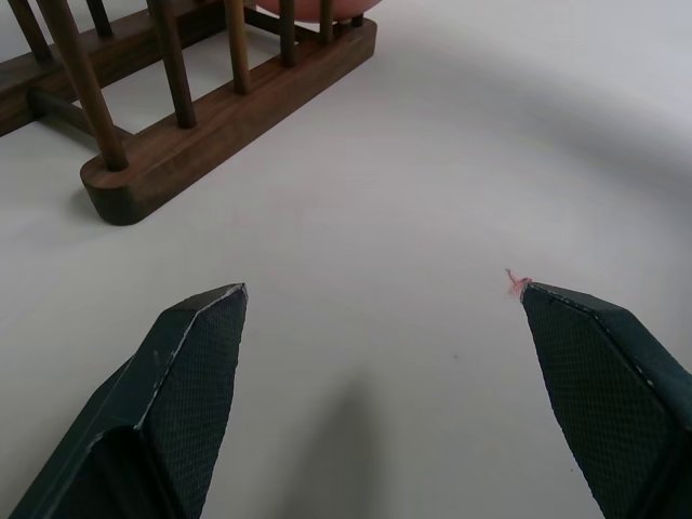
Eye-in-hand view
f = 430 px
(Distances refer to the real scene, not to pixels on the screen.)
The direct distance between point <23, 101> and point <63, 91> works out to 1.9 cm.
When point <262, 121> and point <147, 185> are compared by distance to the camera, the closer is point <147, 185>.
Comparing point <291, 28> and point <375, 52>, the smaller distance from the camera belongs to point <291, 28>.
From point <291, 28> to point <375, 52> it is 9.0 cm.
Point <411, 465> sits 11.5 cm from the camera.
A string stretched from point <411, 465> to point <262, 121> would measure 17.2 cm.
